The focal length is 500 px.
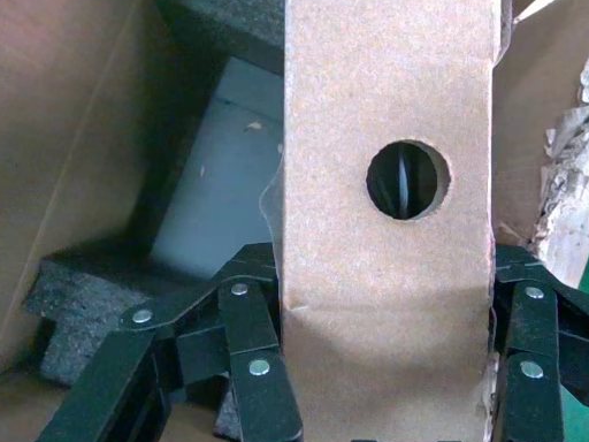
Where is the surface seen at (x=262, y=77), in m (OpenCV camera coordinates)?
(-0.029, -0.139, 0.492)

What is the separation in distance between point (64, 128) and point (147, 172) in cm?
14.5

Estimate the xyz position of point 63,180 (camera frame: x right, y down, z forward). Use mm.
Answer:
(-162, -29, 375)

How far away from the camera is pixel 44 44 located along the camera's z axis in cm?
30.0

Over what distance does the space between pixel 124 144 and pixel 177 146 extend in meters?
0.073

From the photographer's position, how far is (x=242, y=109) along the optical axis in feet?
1.653

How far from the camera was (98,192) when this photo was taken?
431 mm

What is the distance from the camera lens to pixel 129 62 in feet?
1.306

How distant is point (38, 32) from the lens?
0.292m

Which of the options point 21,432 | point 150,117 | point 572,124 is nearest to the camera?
point 572,124

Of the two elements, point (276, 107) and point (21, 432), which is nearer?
point (21, 432)

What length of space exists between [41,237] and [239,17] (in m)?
0.221

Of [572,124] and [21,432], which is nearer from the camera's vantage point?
[572,124]

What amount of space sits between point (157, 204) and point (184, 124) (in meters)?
0.083

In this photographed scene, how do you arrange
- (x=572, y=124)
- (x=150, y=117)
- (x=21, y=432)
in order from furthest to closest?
(x=150, y=117) > (x=21, y=432) > (x=572, y=124)

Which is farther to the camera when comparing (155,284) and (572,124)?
(155,284)

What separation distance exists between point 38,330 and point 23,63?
221 mm

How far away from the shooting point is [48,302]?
0.390 metres

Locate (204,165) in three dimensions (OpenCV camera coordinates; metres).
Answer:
(-0.087, -0.055, 0.508)

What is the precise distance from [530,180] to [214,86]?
32.0 centimetres

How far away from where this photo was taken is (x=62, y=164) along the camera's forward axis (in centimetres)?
36.6

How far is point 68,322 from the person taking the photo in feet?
1.286

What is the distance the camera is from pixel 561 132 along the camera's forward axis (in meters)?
0.269
